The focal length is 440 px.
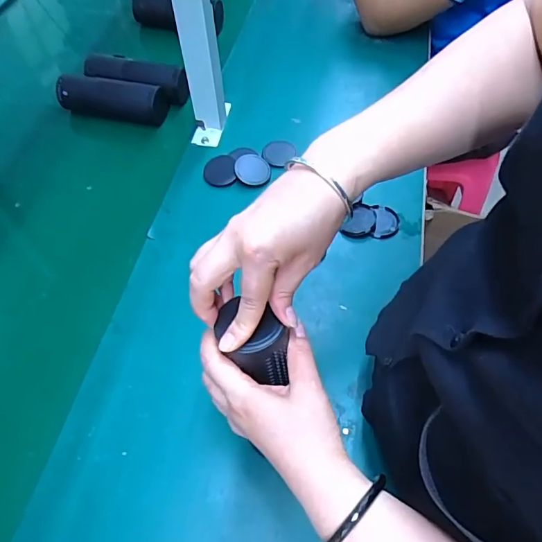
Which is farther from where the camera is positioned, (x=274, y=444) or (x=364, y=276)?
(x=364, y=276)

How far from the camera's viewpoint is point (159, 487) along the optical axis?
42.1 cm

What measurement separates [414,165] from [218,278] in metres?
0.17

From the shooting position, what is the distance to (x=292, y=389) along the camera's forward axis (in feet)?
1.01

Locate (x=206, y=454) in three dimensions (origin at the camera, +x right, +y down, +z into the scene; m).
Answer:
(-0.064, 0.182, 0.440)

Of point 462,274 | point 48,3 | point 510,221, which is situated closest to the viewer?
point 510,221

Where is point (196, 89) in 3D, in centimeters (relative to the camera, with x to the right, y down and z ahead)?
(-10.7, -26.1, 63.5)

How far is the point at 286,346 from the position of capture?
332 mm

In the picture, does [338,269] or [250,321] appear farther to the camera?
[338,269]

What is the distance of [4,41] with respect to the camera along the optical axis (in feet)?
5.96

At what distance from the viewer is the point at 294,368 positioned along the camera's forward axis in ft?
1.05

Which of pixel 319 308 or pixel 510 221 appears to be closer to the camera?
pixel 510 221

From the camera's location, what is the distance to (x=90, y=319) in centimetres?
86.7

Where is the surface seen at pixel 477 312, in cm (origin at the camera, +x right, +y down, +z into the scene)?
(11.3, 2.3, 24.2)

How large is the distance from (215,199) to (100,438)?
33.1 cm

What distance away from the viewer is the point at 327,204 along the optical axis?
11.44 inches

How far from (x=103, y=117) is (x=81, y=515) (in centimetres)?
57.1

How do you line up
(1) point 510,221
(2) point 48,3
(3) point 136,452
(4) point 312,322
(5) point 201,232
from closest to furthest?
(1) point 510,221 → (3) point 136,452 → (4) point 312,322 → (5) point 201,232 → (2) point 48,3

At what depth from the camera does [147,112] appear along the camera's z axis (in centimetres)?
69.0

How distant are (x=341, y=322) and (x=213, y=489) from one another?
0.719 ft

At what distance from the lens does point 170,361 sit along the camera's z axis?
511 millimetres

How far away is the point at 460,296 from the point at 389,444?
13.4cm

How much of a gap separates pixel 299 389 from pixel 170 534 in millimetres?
212
